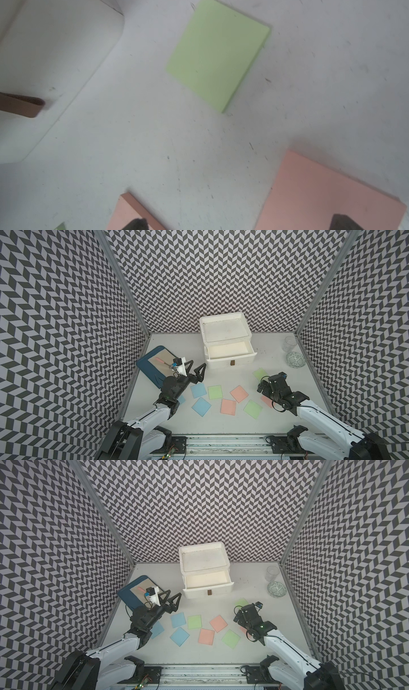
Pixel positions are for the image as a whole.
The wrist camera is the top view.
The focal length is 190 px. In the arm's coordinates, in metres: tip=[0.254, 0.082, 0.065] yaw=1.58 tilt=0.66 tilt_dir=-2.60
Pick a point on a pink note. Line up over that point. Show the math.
Pink note: pixel (324, 202)
Spot straight below the gripper: (255, 192)
Error right in the image ≈ 0.048 m
Error up in the image ≈ -0.001 m
Image right, in the arm's axes = (cos(yaw), sin(yaw)) = (cos(1.58), sin(1.58)) = (-0.009, 1.000)
Image up, in the arm's axes = (-sin(yaw), cos(yaw)) = (-1.000, -0.009)
Move = error right · image right + error up · image up = 0.048 · (-0.009, 1.000) + (-0.001) · (-1.000, -0.009) = (0.001, 0.048) m
Target = tip + move = (0.254, 0.082) + (0.001, 0.048) = (0.255, 0.130) m
Distance to move = √(0.001² + 0.048²) = 0.048 m
Lined up before the move (within 0.02 m)? 0.048 ≥ 0.02, so no
